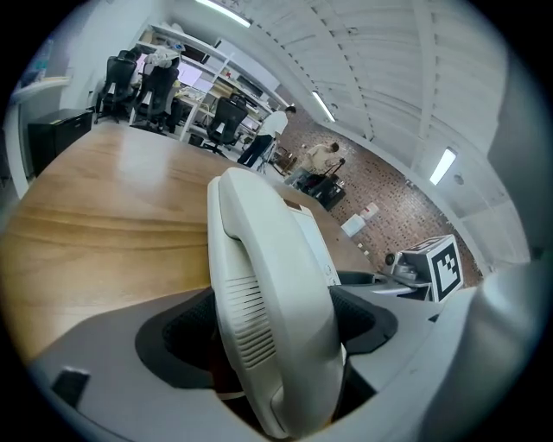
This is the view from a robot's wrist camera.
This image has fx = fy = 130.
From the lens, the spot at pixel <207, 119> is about 95.6 in away.
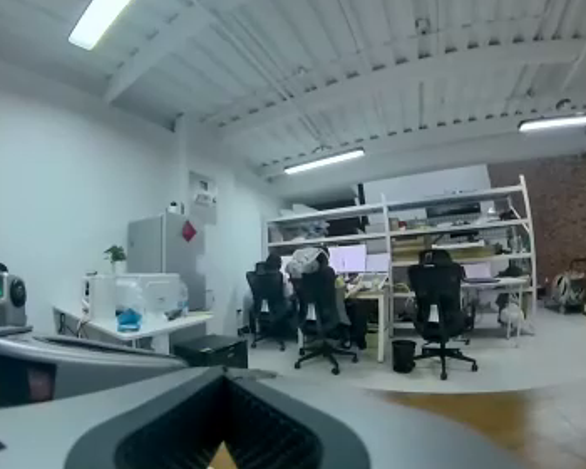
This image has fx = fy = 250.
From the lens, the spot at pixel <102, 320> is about 39.7 in away.
